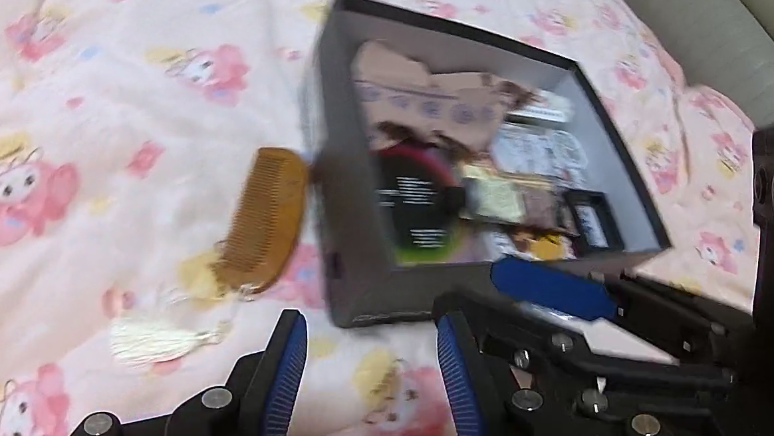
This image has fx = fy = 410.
Operator: If the wrist turned the camera away from the wooden comb, would it be turning left or right?
Robot: right
Operator: If the camera rolled a full turn around its lens axis, which side of the image would the wooden comb be on, left or right?
Robot: left
